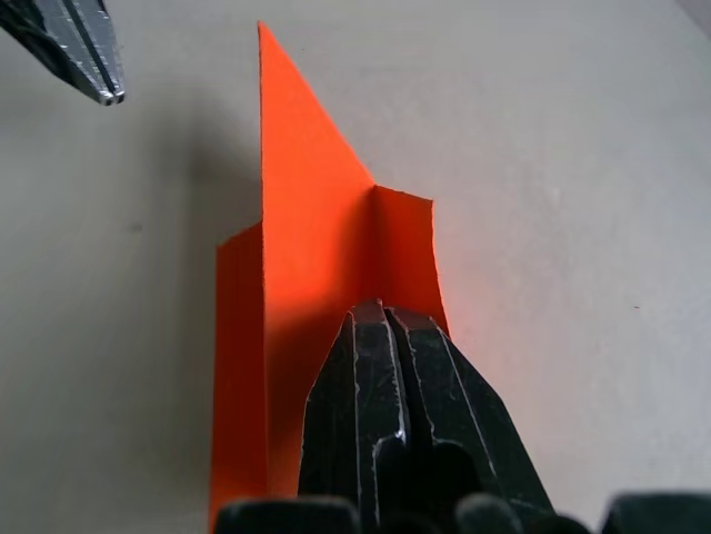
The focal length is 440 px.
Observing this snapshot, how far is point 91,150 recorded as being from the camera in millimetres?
160

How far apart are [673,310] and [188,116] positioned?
198mm

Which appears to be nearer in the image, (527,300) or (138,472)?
(138,472)

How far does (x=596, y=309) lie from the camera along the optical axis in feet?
0.50

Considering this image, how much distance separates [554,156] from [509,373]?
9.9 centimetres

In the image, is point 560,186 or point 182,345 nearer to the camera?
point 182,345

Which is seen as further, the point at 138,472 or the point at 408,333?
the point at 138,472

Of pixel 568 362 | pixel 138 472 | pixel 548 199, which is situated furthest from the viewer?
pixel 548 199

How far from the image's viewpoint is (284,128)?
0.372 feet

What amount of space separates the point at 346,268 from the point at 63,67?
9.6 centimetres

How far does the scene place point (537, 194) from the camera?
17.3 cm

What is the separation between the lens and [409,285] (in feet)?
0.42

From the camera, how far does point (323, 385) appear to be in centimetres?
6.7

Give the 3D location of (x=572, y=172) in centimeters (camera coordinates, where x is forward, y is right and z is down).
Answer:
(18.0, 9.0, -3.8)

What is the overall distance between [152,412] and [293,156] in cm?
8.3

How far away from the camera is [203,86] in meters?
0.18

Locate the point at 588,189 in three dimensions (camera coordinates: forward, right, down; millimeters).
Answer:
(176, 95, -31)

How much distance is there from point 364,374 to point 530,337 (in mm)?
97

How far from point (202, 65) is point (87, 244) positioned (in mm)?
92

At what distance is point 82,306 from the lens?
13.6 centimetres

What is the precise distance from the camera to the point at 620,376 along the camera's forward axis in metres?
0.14

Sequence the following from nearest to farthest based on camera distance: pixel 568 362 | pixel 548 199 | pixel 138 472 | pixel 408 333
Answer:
pixel 408 333, pixel 138 472, pixel 568 362, pixel 548 199

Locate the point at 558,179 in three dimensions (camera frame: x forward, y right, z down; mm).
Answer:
(178, 83, -35)
